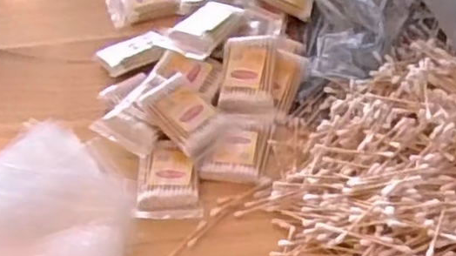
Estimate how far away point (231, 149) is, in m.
0.592
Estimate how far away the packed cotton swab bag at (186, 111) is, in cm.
60.2
